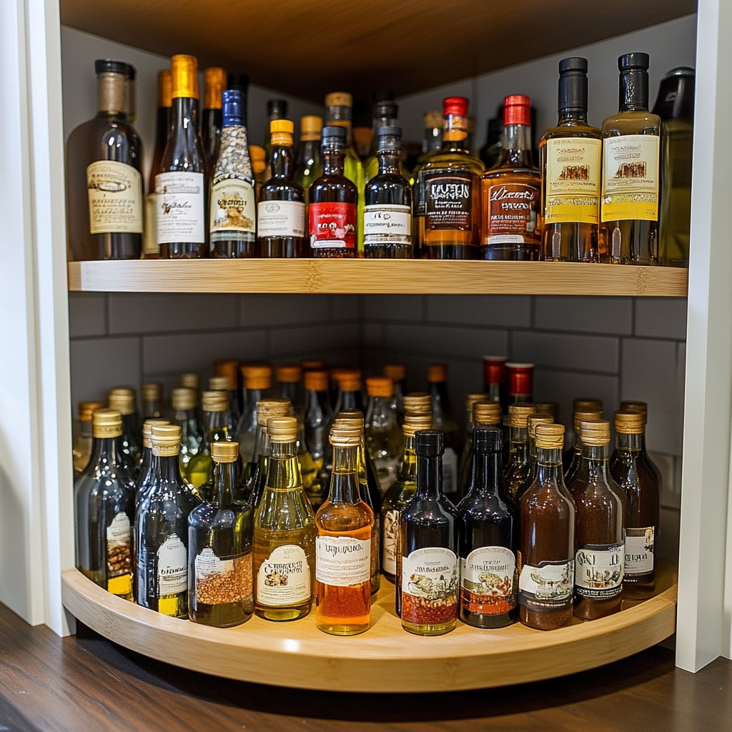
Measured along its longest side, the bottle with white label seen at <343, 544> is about 25 centimetres.
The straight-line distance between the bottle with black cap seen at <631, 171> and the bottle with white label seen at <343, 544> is 59 centimetres.
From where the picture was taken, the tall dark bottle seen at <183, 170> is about 172 centimetres away.
